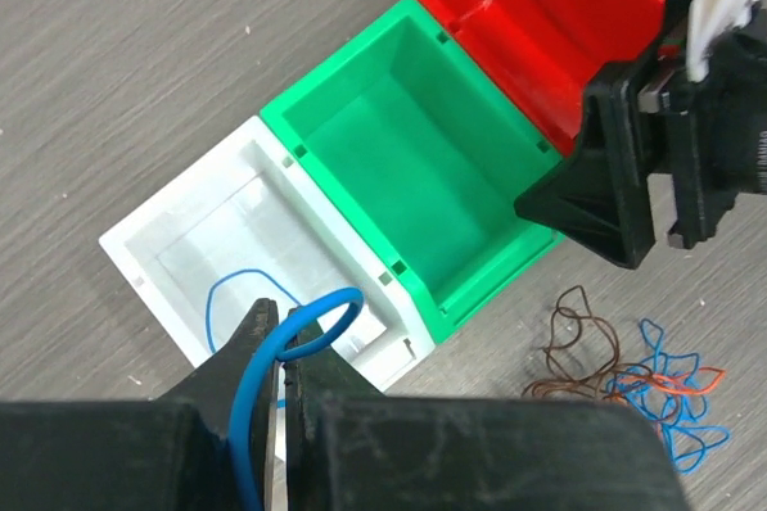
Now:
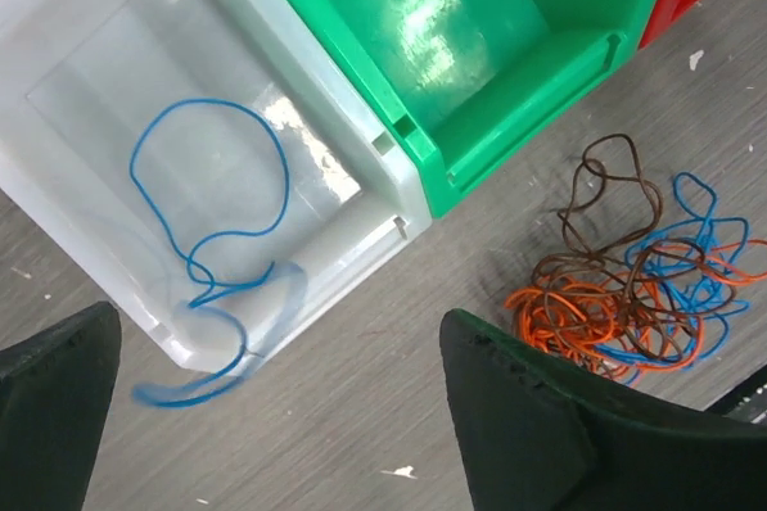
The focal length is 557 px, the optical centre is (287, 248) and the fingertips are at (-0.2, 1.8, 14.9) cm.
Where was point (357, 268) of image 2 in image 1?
[379, 382]
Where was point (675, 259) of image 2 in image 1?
[631, 377]
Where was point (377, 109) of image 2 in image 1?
[380, 256]
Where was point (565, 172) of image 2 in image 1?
[546, 318]
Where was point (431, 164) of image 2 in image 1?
[420, 293]
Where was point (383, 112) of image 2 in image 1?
[385, 258]
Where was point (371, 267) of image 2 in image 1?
[389, 382]
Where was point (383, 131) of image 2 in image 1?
[385, 271]
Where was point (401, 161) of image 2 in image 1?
[399, 290]
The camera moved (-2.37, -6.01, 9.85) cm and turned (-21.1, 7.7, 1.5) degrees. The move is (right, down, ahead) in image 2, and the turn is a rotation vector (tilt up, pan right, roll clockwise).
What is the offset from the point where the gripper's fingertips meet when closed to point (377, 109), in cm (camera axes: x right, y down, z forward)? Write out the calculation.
In image 1: (380, 256)
Lens distortion: small
With the camera's turn undone = (380, 256) rotated by (21.1, -7.7, -1.5) degrees = (304, 42)
Shift in x = 304 - 377 = -73 px
Pixels from centre = 304 - 287 = 17 px
Depth = (focal length · move right - pixels from centre · move ahead) / shift = (557 · (-2.37) - 17 · 9.85) / (-73) = (-1320.09 - 167.45) / (-73) = -1487.54 / (-73) = 20.4 cm
Right of the camera = (x - centre x) · depth / focal length = (377 - 287) · 20.4 / 557 = 3.3 cm
Down from the camera = (y - centre y) · depth / focal length = (109 - 248) · 20.4 / 557 = -5.1 cm
From the fingertips = (right, down, depth) - fingertips = (3.3, -5.1, 20.4) - (-0.2, 1.8, 14.9) = (3.5, -6.9, 5.5) cm
Is that point where the fingertips would close? no
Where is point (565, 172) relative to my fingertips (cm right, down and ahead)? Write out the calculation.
In image 1: (546, 318)
Lens distortion: small
With the camera's turn undone = (546, 318) rotated by (21.1, -7.7, -1.5) degrees = (463, 105)
Shift in x = 463 - 565 = -102 px
Pixels from centre = 463 - 287 = 176 px
Depth = (focal length · move right - pixels from centre · move ahead) / shift = (557 · (-2.37) - 176 · 9.85) / (-102) = (-1320.09 - 1733.6) / (-102) = -3053.69 / (-102) = 29.9 cm
Right of the camera ≈ 15.1 cm
Down from the camera ≈ -4.1 cm
From the fingertips = (right, down, depth) - fingertips = (15.1, -4.1, 29.9) - (-0.2, 1.8, 14.9) = (15.3, -5.9, 15.0) cm
Is that point where the fingertips would close? no
